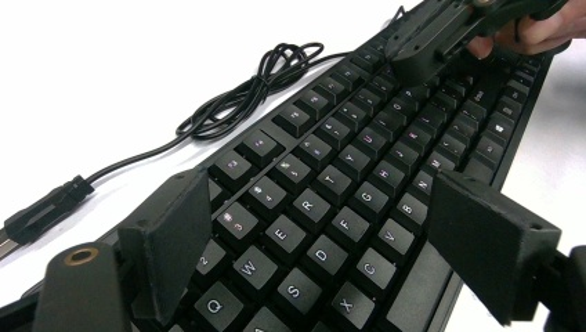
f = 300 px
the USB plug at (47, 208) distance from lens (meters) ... 0.132
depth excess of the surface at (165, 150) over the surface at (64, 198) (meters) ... 0.025
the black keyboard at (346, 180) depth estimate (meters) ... 0.150
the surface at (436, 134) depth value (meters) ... 0.183
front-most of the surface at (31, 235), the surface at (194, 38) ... surface at (31, 235)
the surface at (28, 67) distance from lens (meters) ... 0.194
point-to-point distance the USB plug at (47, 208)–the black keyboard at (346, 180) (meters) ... 0.137
